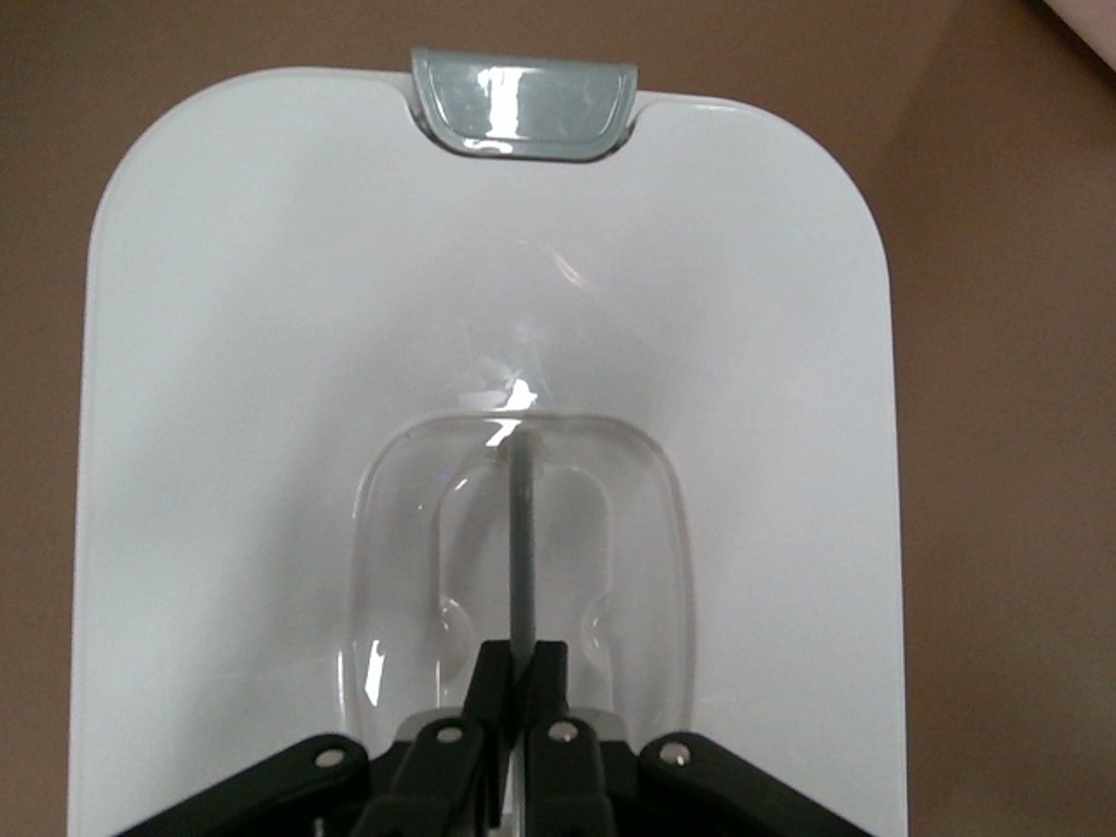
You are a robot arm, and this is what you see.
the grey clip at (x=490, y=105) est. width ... 2.8 cm
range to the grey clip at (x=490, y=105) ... 19.2 cm
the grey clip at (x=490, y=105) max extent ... 6.0 cm
